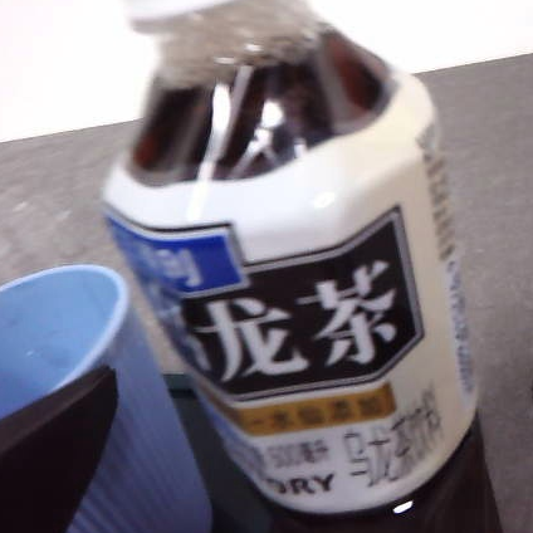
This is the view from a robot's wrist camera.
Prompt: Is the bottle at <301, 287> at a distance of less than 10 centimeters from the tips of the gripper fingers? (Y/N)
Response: Y

